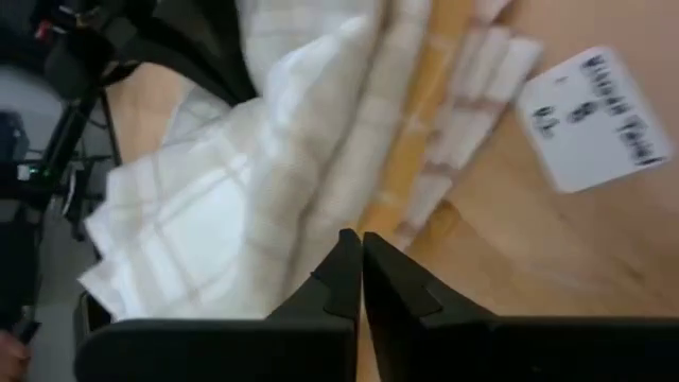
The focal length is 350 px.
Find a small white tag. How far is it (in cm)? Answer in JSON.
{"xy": [592, 127], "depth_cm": 12.9}
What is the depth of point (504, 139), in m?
0.15
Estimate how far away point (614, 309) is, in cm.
11.4
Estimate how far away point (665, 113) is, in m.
0.12
